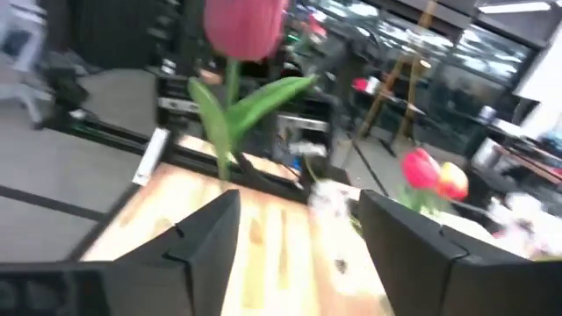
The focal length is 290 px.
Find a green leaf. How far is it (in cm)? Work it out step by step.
Pixel: (276, 93)
Edge pixels: (258, 89), (273, 109)
Size in the image = sqrt((273 - 258)^2 + (109 - 89)^2) = 25 px
True size ≈ 1.9 cm
Depth = focal length * true size / size in the image = 290 * 1.9 / 25 = 22.0 cm
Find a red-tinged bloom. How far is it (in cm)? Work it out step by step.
Pixel: (420, 167)
Edge pixels: (405, 156), (435, 185)
Size in the image = sqrt((435 - 405)^2 + (185 - 156)^2) = 42 px
True size ≈ 4.8 cm
Depth = focal length * true size / size in the image = 290 * 4.8 / 42 = 33.1 cm
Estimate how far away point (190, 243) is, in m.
0.066
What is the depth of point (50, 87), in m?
0.608
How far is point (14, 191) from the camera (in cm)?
148.0
